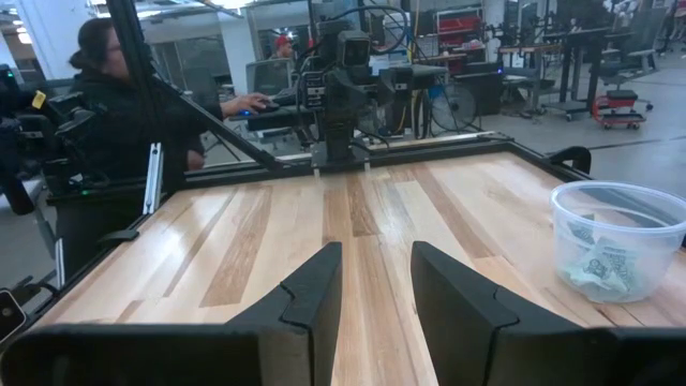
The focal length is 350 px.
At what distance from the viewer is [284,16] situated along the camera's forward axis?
12.670ft

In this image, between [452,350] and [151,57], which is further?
[151,57]

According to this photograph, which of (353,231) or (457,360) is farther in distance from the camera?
(353,231)

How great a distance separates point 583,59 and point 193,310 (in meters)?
5.008

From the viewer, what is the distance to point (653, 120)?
3.564 m

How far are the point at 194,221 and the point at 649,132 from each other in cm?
418.8

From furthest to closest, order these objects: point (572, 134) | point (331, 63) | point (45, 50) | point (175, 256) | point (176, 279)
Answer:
1. point (572, 134)
2. point (45, 50)
3. point (331, 63)
4. point (175, 256)
5. point (176, 279)

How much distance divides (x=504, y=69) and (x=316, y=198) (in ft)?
14.287

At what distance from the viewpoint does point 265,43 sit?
13.061 feet

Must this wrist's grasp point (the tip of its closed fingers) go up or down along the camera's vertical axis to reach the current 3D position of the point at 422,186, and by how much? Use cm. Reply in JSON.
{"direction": "up", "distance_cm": 3.4}

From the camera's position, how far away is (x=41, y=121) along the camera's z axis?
65.5 cm

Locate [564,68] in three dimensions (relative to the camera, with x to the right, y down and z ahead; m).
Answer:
(2.607, -1.495, 4.070)

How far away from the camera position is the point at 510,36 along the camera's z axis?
162.26 inches

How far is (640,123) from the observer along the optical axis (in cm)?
350.1

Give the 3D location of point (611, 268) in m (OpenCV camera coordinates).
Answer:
(0.231, 0.064, 0.297)

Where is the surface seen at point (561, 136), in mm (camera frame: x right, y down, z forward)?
(2180, -581, 3460)

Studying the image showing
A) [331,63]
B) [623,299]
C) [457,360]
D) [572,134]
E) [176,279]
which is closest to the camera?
[457,360]

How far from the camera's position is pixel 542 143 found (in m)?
3.316

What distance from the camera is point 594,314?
30.4cm

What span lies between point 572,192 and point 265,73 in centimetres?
281.2

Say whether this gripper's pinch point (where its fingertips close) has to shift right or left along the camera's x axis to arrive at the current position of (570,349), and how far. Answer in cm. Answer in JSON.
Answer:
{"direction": "right", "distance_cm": 1.6}

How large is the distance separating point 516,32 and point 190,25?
394.4cm

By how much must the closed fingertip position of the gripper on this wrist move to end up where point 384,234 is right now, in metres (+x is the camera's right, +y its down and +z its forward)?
(0.045, 0.036, 0.367)

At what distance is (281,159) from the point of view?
2.576 feet

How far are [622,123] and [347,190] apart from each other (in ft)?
13.703

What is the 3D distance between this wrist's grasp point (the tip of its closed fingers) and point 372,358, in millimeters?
216
